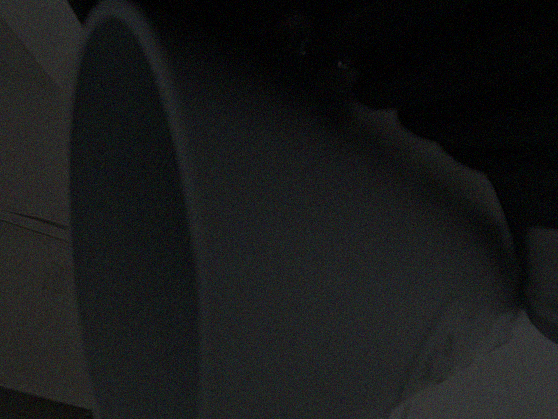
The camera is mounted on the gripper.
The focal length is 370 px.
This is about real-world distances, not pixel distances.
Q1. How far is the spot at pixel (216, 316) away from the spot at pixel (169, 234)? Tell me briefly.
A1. 0.070 m

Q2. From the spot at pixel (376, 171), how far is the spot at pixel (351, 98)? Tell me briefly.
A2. They're about 0.015 m apart.

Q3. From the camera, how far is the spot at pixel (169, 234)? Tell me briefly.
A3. Approximately 0.113 m.

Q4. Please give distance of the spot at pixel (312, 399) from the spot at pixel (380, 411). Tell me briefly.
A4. 0.024 m or so.

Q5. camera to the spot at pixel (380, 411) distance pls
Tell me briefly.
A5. Roughly 0.074 m.

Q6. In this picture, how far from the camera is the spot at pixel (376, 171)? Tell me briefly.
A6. It's roughly 0.069 m from the lens.

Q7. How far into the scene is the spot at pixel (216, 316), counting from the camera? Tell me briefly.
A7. 0.048 m.

